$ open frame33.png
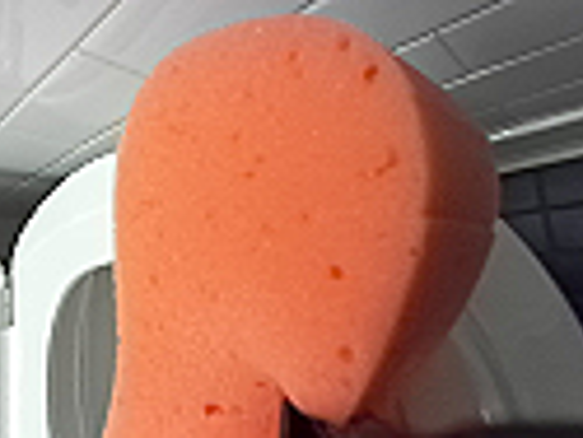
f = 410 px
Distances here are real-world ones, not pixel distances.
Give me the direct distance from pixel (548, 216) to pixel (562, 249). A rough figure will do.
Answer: 4 centimeters
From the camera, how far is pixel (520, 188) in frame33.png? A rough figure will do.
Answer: 50 centimeters
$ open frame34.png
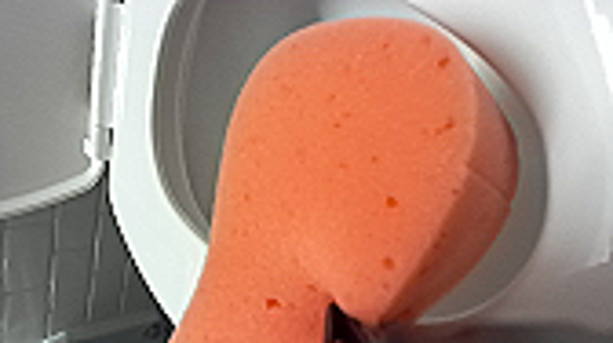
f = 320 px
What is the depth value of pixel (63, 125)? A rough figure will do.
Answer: 35 centimeters
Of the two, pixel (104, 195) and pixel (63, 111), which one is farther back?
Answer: pixel (104, 195)
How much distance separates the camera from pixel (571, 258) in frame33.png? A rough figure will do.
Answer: 47 centimeters
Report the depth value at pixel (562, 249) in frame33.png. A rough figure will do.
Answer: 48 centimeters
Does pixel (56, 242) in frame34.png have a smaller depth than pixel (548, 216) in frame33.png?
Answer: no
